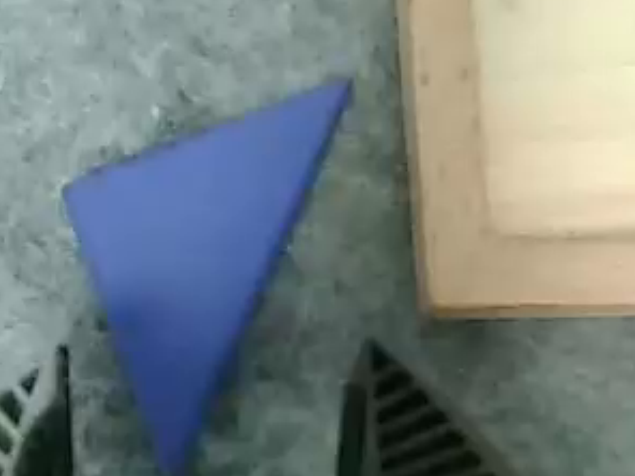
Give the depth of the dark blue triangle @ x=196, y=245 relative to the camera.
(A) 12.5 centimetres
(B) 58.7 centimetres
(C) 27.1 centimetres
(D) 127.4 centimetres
A
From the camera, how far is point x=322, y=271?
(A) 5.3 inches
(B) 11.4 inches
A
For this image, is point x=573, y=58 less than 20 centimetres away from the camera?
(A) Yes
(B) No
A
